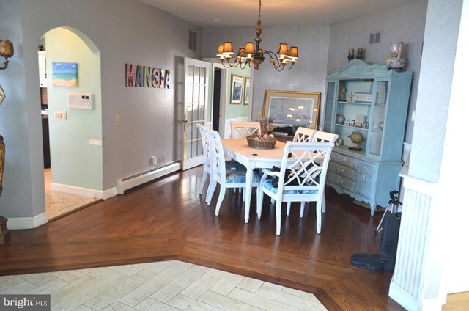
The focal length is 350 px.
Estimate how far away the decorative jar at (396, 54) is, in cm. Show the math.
Edge pixels: (396, 42), (396, 71)
Physical span: about 35.4 cm
Span in the image = 71 - 42 = 29 px
Distance = focal length * physical span / span in the image = 350 * 35.4 / 29 = 427.2 cm
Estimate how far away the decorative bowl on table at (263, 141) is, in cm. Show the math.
Edge pixels: (246, 141), (276, 141)
Physical span: about 36.8 cm
Span in the image = 276 - 246 = 30 px
Distance = focal length * physical span / span in the image = 350 * 36.8 / 30 = 429.3 cm
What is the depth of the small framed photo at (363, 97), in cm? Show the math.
Edge pixels: (352, 96), (372, 97)
Physical span: about 27.4 cm
Span in the image = sqrt((372 - 352)^2 + (97 - 96)^2) = 20 px
Distance = focal length * physical span / span in the image = 350 * 27.4 / 20 = 479.5 cm
